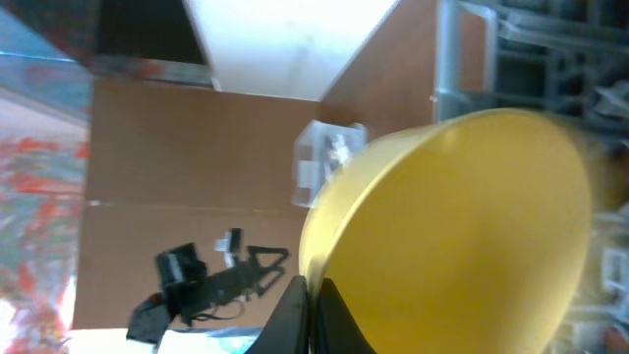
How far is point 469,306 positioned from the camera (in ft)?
0.48

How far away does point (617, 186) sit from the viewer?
18.9 centimetres

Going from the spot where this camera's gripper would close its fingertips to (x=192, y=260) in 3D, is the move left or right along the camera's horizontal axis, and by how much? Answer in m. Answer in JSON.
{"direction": "left", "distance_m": 0.215}

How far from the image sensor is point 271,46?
2.459 feet

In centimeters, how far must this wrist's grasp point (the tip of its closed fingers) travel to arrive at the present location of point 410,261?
6.5

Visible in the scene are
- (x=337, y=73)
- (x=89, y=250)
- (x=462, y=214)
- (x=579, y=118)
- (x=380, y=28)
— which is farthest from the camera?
(x=89, y=250)

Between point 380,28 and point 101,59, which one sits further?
point 101,59

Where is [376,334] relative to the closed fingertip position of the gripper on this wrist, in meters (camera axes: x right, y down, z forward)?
(0.028, 0.033, 0.041)

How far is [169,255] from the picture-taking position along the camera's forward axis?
1.838 feet

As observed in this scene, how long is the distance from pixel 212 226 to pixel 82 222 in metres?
0.41

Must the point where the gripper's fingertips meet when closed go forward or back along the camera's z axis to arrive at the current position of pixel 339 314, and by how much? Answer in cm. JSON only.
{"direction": "back", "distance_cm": 2.6}

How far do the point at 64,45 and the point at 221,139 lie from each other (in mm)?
564

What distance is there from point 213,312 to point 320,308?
560 mm

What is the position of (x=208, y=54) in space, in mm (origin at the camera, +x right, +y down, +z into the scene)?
(-266, -314, 822)

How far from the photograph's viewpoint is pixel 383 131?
1.895 ft

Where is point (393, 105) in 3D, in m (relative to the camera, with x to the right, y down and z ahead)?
(0.140, -0.120, 0.544)

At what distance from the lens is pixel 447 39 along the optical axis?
0.23 metres

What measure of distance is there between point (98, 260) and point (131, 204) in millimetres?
205

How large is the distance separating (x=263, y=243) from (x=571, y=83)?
98.6 cm

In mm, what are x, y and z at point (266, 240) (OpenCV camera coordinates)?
(-154, 221, 1097)

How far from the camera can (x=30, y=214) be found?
2.31 meters

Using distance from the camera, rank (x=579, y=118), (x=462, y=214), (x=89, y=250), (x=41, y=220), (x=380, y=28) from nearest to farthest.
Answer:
(x=462, y=214)
(x=579, y=118)
(x=380, y=28)
(x=89, y=250)
(x=41, y=220)

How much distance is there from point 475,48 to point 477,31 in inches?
0.70

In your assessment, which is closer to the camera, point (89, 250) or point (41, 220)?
point (89, 250)

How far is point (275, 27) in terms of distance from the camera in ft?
2.18

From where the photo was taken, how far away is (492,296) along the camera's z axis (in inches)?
5.66
